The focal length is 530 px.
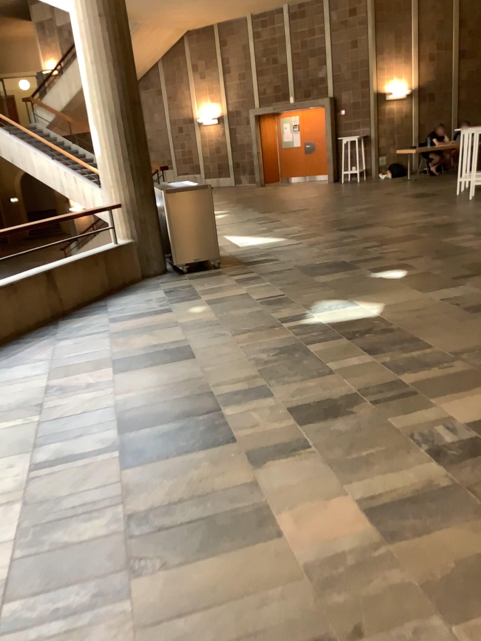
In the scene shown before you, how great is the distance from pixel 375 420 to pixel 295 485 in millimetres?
673

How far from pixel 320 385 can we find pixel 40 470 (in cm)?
163

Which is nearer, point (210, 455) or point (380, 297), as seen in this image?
point (210, 455)

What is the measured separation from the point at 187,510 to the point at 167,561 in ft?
0.91

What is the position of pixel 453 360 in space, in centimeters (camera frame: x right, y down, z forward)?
(134, 29, 332)

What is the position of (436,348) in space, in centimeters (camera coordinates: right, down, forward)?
(131, 23, 354)

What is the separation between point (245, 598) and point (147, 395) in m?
1.71

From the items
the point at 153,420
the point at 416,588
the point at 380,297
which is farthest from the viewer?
the point at 380,297

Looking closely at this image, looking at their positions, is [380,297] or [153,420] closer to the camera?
[153,420]

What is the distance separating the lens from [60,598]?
1.88 metres

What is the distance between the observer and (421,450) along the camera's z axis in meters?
2.46

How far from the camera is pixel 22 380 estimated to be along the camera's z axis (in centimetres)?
378

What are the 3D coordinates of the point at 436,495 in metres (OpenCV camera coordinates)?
(0.81, 0.75, 2.18)

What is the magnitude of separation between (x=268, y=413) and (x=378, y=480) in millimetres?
826

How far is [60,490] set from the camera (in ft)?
8.12

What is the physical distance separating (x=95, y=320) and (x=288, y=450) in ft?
9.43

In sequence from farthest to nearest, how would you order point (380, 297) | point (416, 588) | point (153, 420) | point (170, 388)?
point (380, 297)
point (170, 388)
point (153, 420)
point (416, 588)

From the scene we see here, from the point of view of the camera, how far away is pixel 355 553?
1.93 m

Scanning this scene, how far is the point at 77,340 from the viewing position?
176 inches

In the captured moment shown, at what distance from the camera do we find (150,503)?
2324 mm

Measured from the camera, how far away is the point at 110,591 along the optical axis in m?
1.89

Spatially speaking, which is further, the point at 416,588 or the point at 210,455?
the point at 210,455

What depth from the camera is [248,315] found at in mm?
4598
